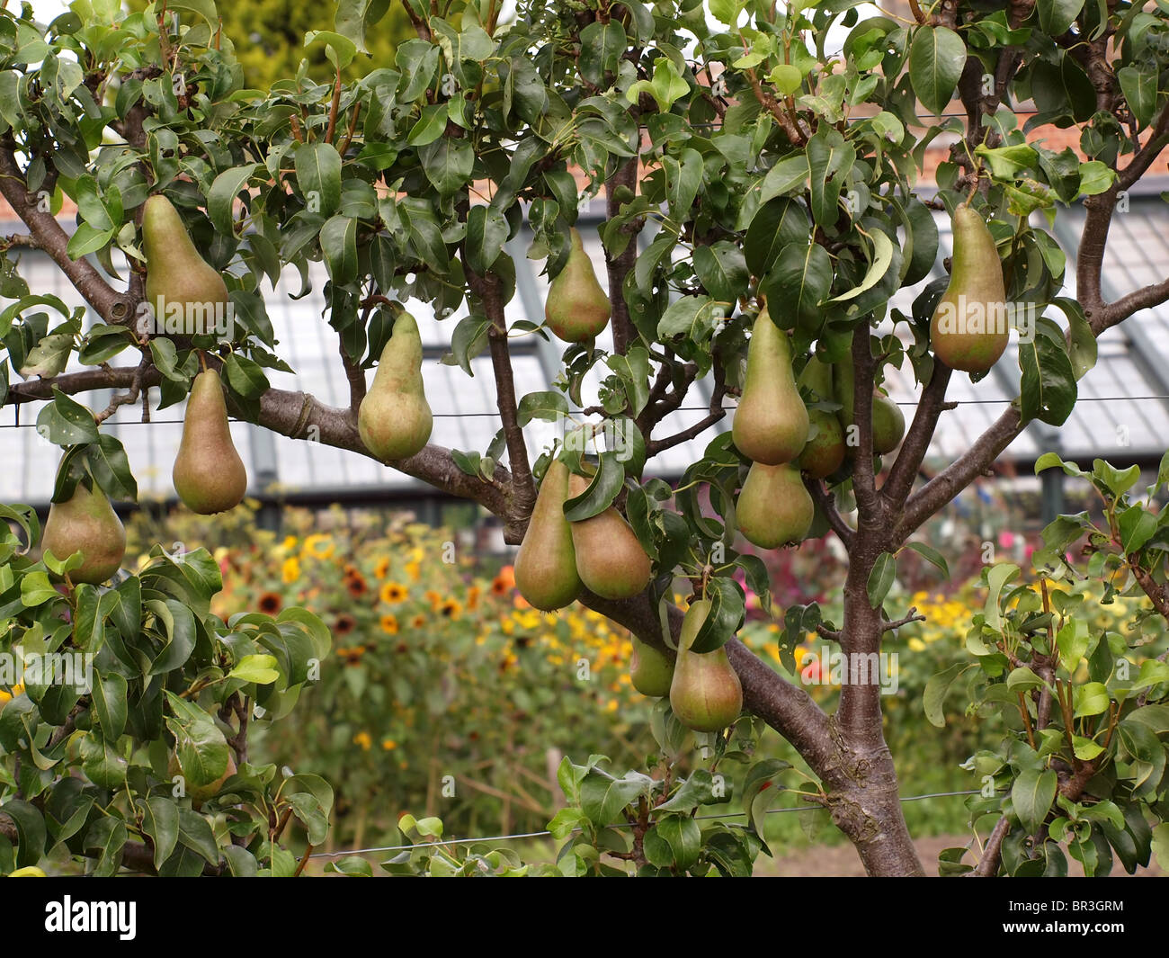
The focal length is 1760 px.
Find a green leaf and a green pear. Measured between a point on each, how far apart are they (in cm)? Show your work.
Green leaf: pixel (935, 66), depth ≈ 131.0 cm
Green pear: pixel (971, 299), depth ≈ 134.0 cm
Gap across the image ≈ 17.4 cm
Depth gap = 134.0 − 131.0 = 3.0 cm
Total distance = √(gap across the image² + depth gap²) = √(17.4² + 3.0²) = 17.7 cm
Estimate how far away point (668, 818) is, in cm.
142.0
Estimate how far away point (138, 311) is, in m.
1.417
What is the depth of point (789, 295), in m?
1.294
